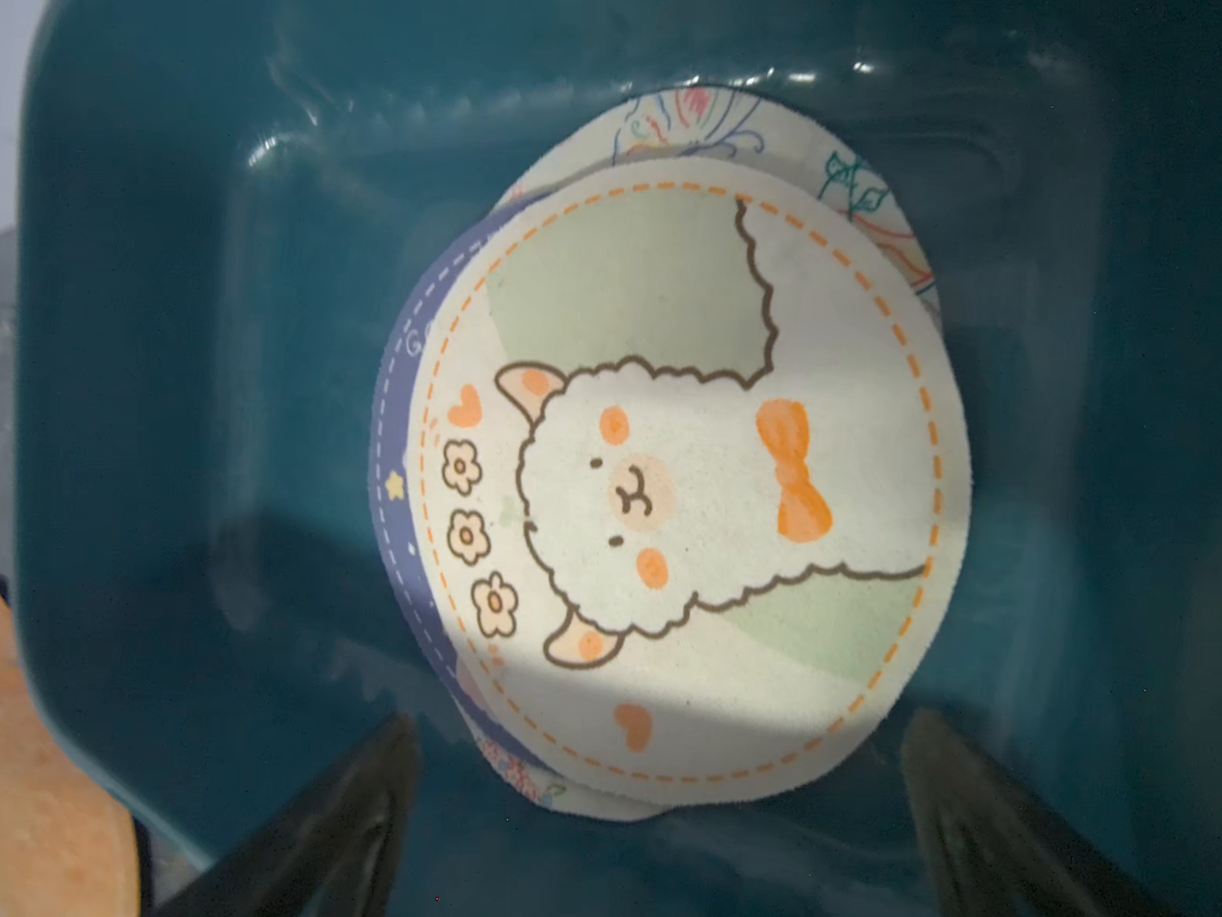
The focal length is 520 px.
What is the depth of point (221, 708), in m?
0.191
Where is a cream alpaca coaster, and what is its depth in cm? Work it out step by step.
Location: (685, 480)
Opposite edges: (423, 561), (959, 401)
Size in pixels = √((959 - 423)² + (561 - 401)²) = 559 px
Actual size ≈ 17.0 cm
Distance = focal length × actual size / size in pixels = 520 × 17.0 / 559 = 15.8 cm
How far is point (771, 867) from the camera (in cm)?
15.4
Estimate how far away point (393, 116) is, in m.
0.200
